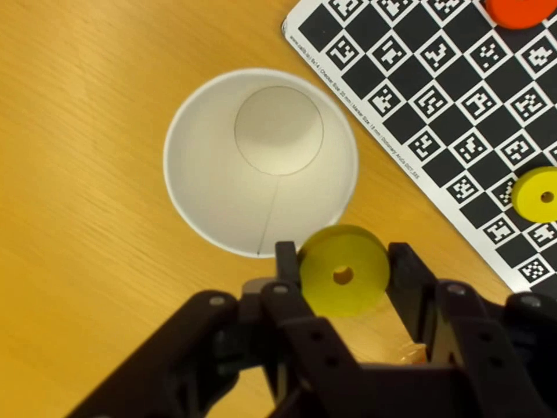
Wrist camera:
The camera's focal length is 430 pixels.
The camera sees the spot at (155, 352) at a depth of 9.6 cm.
The distance from the camera to the checkered board at pixel (451, 127) comes out to 27.5 cm.
Between the spot at (108, 324) and the opaque white cup at pixel (214, 162), the more distant from the lens is the spot at (108, 324).
In this image, the depth of the spot at (89, 244) is roughly 34.1 cm.
Relative to the spot at (217, 83), the spot at (274, 56) is further back by 9.4 cm.
The camera is separated from the spot at (411, 73) by 26.6 cm.
The spot at (268, 39) lies at roughly 27.6 cm from the camera.
